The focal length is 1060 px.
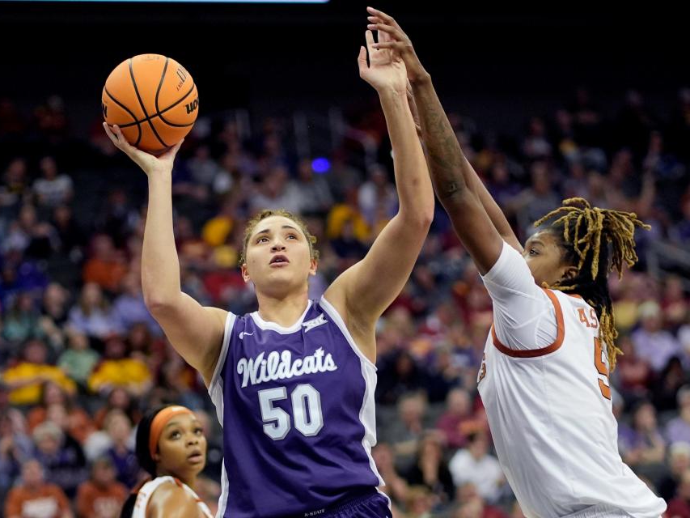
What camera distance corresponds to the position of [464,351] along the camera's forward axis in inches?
456

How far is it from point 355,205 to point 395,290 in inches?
414

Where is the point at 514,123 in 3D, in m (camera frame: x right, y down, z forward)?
(2.97, -2.38, 18.63)

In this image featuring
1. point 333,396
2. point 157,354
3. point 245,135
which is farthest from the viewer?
point 245,135

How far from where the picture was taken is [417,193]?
3.47 m

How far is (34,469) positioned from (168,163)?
18.1 ft

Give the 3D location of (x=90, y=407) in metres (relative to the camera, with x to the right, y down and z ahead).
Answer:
(-2.32, 1.35, 9.66)

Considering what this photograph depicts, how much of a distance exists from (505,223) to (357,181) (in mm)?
10799

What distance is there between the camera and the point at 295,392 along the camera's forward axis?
3.46 meters

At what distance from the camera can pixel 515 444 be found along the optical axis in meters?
3.62

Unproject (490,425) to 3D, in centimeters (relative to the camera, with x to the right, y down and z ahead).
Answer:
(52, 59, 378)

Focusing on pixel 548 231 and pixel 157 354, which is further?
pixel 157 354

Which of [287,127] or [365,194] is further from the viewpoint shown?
[287,127]

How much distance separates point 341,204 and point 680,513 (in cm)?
637

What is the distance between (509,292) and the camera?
11.7ft

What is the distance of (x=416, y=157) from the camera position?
349cm

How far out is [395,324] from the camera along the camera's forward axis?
38.2 ft

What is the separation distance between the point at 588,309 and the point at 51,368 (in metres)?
7.21

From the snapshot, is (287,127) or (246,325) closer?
(246,325)

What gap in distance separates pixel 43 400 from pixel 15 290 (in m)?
2.41

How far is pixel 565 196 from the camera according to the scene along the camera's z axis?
50.5ft

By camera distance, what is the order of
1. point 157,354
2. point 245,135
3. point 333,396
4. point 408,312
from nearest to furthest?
point 333,396 → point 157,354 → point 408,312 → point 245,135

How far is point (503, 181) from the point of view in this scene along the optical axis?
15.4 m
